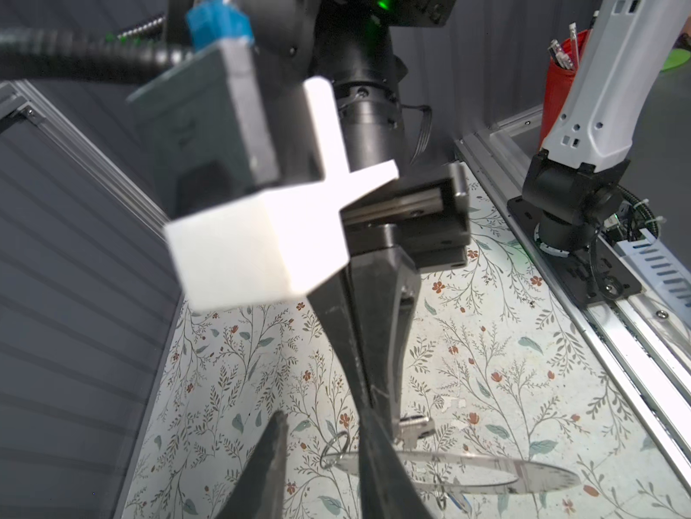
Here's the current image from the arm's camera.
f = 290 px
Prompt: the depth at pixel (x=334, y=328)? Report lengths in m.
Response: 0.13 meters

Prompt: How far is pixel (x=212, y=344) from me, looking through this camera? Report lengths in m.
Response: 0.58 meters

Prompt: Now find how far pixel (x=520, y=385) is from pixel (x=507, y=305). Report lengths in m.
Response: 0.10 meters

Prompt: Please tell me the depth of pixel (x=457, y=75) as seen from the camera. Report lengths in m.
Response: 0.57 meters

Prompt: How far off is pixel (x=520, y=385) from whoever took this picture? Report lengths in m.
Response: 0.37 meters

Prompt: What's the distance to pixel (x=341, y=288) from the camera position? Report lengths in m.
Response: 0.13 meters

Prompt: How far away from the viewer does pixel (x=507, y=305) sit? Report lengths in m.
Response: 0.43 meters

